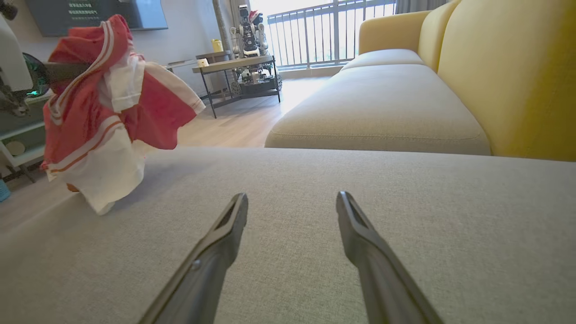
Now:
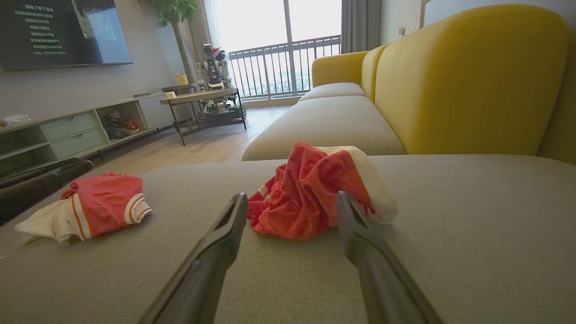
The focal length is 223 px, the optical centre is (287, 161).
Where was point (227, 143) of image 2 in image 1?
[259, 117]
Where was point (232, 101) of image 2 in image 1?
[267, 71]
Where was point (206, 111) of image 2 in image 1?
[240, 81]
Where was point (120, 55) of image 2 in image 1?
[155, 19]
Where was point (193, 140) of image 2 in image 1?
[225, 112]
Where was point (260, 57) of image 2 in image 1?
[301, 20]
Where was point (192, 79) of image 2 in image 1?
[228, 46]
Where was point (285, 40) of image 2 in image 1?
[330, 1]
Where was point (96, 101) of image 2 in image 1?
hidden
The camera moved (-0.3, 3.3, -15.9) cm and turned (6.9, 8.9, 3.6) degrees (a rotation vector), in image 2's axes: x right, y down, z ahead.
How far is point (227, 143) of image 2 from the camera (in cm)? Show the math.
Same point in image 1: (259, 117)
Lens distortion: small
With the camera's turn undone = (259, 117) rotated by (-6.9, -8.9, -3.6) degrees = (222, 146)
Parallax in x = 222 − 227 = -5 px, too small to triangulate
Depth by eye ≈ 204.9 cm
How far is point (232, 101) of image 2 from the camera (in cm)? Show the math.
Same point in image 1: (267, 71)
Lens distortion: small
With the camera's turn undone = (267, 71) rotated by (-6.9, -8.9, -3.6) degrees = (228, 101)
Parallax in x = 228 − 232 = -4 px, too small to triangulate
Depth by eye ≈ 297.9 cm
